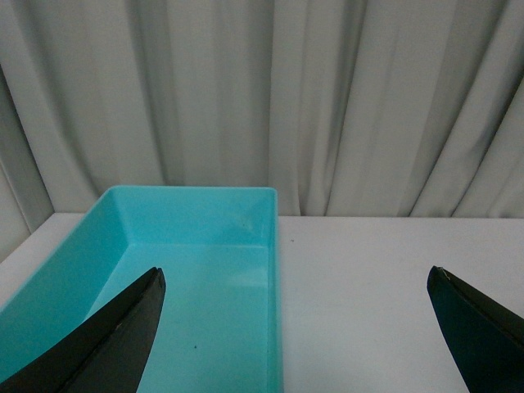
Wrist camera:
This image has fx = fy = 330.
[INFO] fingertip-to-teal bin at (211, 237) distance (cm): 40.4
